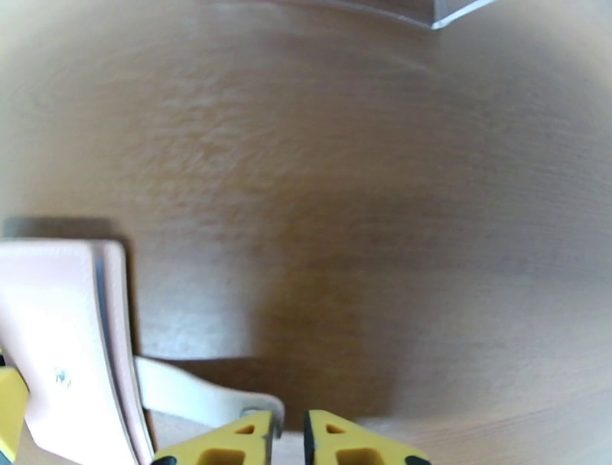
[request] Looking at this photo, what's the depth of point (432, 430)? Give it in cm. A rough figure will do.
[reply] 11 cm
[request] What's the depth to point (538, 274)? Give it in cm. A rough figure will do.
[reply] 10 cm
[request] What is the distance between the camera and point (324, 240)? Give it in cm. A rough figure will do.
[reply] 10 cm
